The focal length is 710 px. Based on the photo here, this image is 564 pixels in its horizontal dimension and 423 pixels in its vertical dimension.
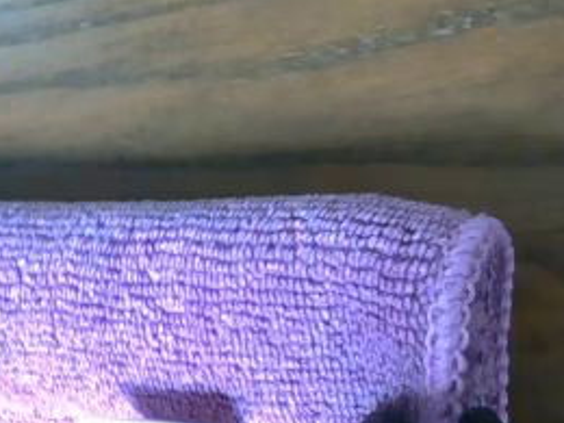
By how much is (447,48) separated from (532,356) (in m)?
0.05

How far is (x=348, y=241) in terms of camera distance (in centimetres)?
10.0

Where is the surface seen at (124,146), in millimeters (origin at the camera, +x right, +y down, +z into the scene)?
(-31, -13, 153)

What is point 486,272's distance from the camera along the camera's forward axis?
0.298 feet

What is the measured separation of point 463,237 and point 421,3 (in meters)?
0.05

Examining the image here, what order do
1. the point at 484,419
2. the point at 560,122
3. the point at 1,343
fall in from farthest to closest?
the point at 1,343 > the point at 560,122 > the point at 484,419

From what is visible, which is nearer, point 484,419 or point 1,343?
point 484,419

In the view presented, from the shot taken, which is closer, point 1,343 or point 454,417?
point 454,417

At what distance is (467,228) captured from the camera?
0.304 ft

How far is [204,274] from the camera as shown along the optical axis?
0.11 meters

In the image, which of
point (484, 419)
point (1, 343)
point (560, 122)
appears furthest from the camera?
point (1, 343)

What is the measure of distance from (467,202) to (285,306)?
0.03m

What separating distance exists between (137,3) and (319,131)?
5.4cm

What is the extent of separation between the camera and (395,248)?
9.5 centimetres

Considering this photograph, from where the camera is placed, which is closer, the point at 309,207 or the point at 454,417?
the point at 454,417

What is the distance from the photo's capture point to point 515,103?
0.11 meters

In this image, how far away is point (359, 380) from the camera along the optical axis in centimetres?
10.0

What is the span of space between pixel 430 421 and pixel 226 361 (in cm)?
3.8

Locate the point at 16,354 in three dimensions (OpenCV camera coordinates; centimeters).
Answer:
(-4.6, 2.5, 13.5)

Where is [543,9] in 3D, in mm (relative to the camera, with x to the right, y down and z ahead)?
(43, -34, 111)

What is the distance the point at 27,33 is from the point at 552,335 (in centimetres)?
13.4

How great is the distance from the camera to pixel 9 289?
13.4cm

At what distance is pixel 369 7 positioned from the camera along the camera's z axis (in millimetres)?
128
